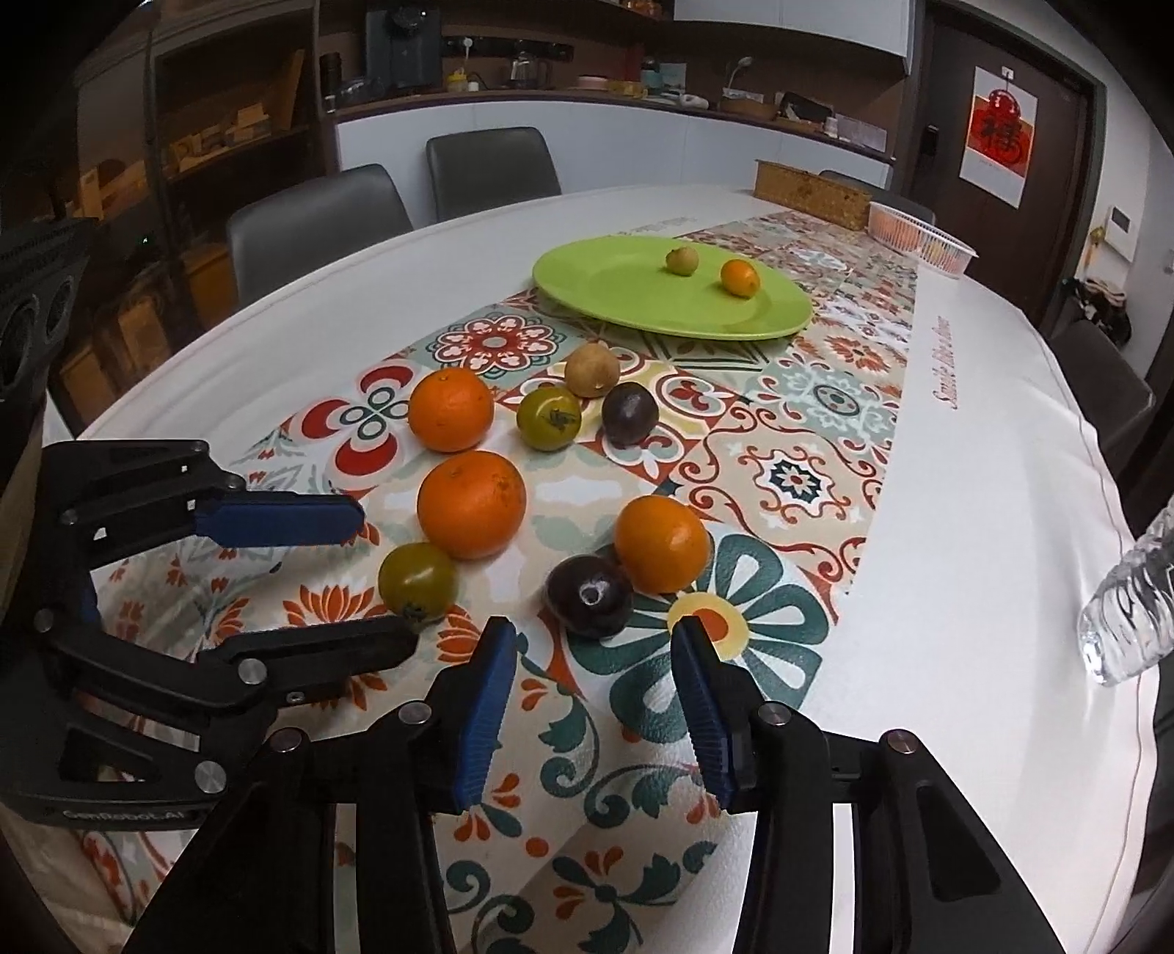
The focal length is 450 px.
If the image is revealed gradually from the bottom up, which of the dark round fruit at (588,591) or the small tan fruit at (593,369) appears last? The small tan fruit
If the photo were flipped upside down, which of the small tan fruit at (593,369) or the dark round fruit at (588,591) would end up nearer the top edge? The dark round fruit
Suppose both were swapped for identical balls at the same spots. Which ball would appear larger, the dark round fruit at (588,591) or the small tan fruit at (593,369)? The dark round fruit
